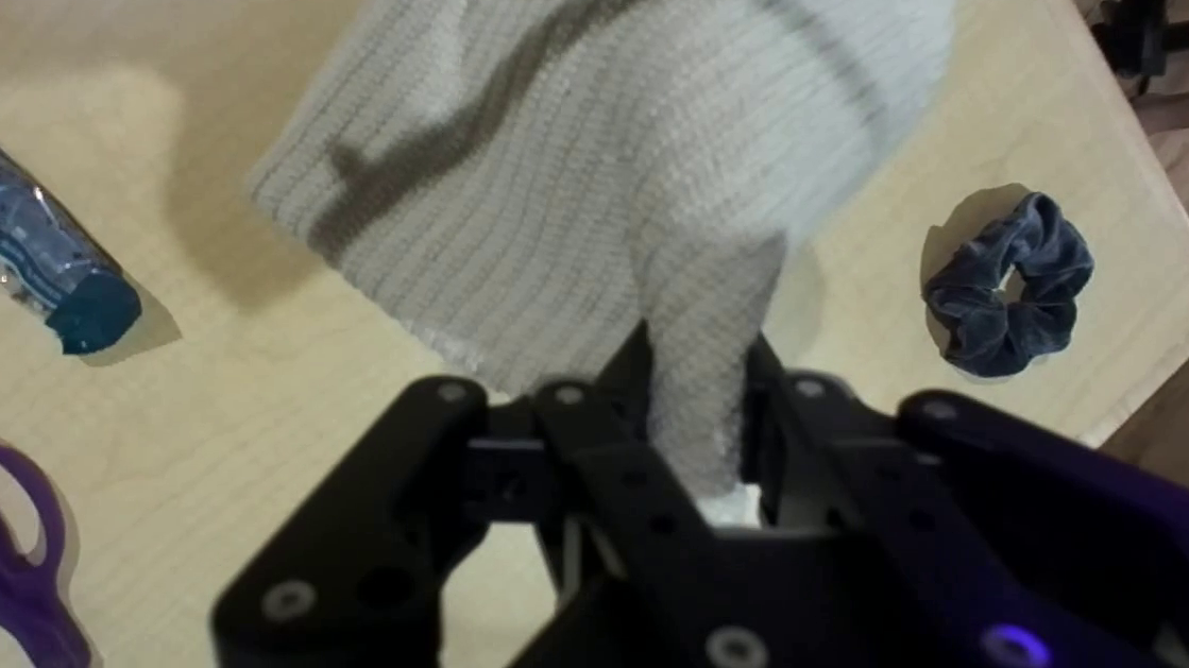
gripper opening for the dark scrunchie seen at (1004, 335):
9.1 centimetres
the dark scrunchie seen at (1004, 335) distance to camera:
43.1 centimetres
